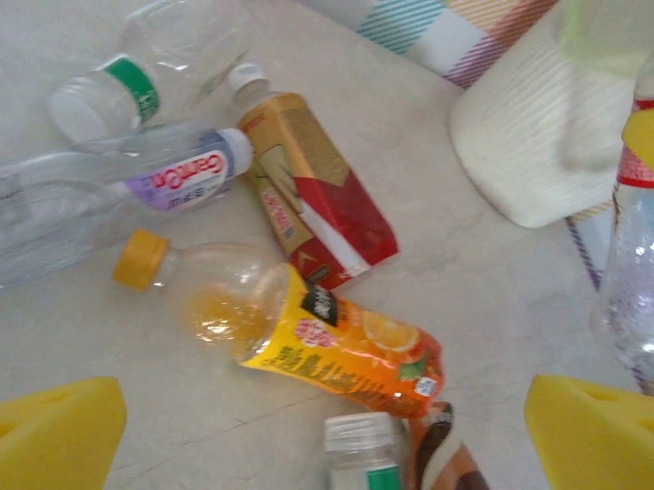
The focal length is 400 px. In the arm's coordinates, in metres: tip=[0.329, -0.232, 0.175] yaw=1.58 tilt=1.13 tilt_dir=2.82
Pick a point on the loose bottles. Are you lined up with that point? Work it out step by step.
Loose bottles: at (342, 352)
Going straight down, the gripper lands at: (148, 454)
Offset right in the picture: about 0.079 m
Offset up in the picture: about 0.051 m
Picture right, in the arm's axes = (cos(yaw), sin(yaw)) = (cos(1.58), sin(1.58)) = (-0.009, 1.000)
Picture up, in the arm's axes = (-sin(yaw), cos(yaw)) = (-1.000, -0.009)
Move = offset right * picture right + offset up * picture up = 0.079 * (-0.009, 1.000) + 0.051 * (-1.000, -0.009) = (-0.052, 0.079) m
Goal = tip + move = (0.329, -0.232) + (-0.052, 0.079) = (0.277, -0.153) m
Length of the move = sqrt((-0.052)^2 + 0.079^2) = 0.095 m
Lined up (within 0.02 m)? 0.095 >= 0.02, so no
